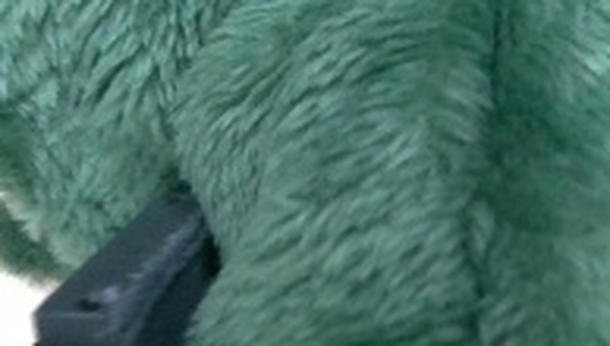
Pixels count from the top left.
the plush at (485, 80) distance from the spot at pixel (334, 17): 0.02 meters.
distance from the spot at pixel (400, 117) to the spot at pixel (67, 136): 0.04 meters.
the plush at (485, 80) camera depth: 0.07 meters.
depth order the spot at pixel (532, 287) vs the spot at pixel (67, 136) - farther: The spot at pixel (67, 136).
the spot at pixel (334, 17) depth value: 0.08 meters.
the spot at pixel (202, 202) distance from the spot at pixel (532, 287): 0.04 meters.
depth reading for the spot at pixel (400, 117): 0.07 meters.
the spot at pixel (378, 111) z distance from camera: 0.07 meters.
